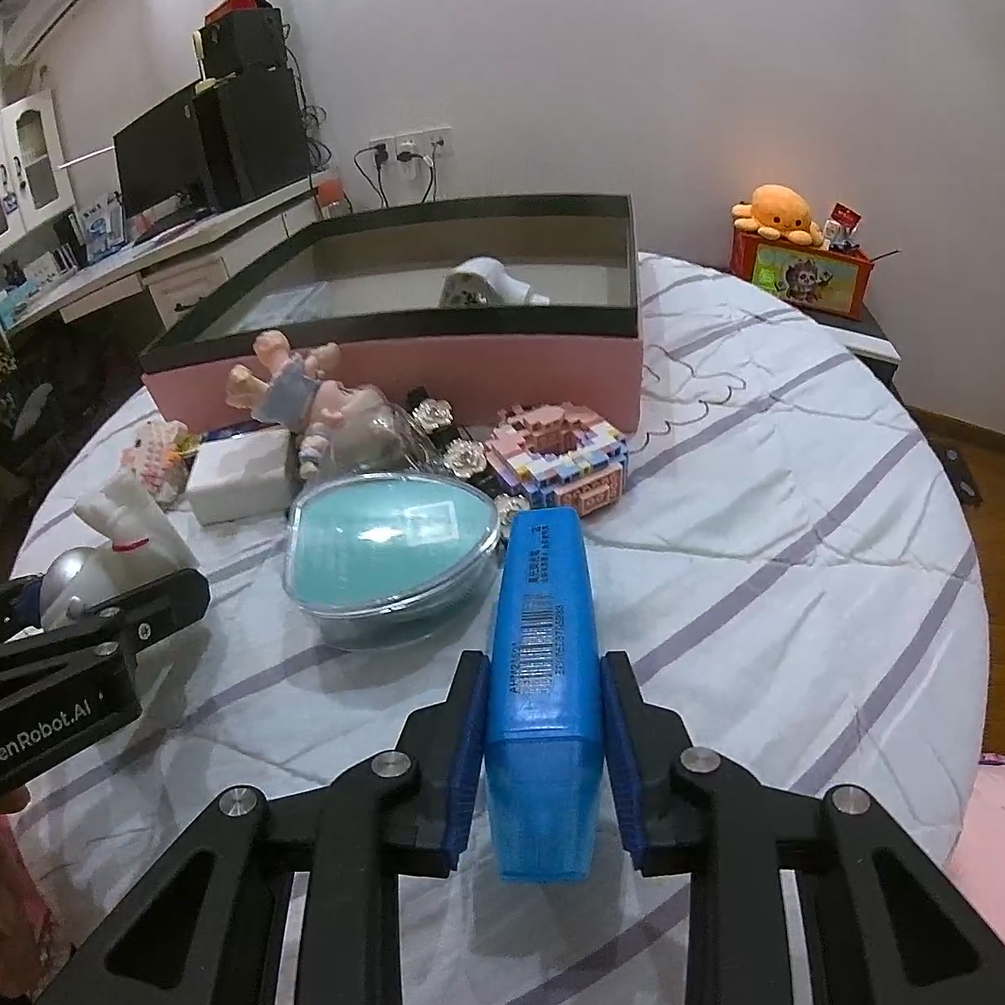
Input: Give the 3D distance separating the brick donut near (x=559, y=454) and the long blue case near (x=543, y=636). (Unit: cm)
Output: I get 9.6cm.
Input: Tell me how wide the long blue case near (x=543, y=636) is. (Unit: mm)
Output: Maybe 23mm.
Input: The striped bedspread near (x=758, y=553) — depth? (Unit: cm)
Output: 17.2cm.
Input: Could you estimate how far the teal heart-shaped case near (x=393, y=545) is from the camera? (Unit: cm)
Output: Somewhere near 15.1cm.
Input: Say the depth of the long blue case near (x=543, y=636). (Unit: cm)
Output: Around 11.3cm.
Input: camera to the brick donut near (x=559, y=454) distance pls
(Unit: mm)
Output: 192mm.
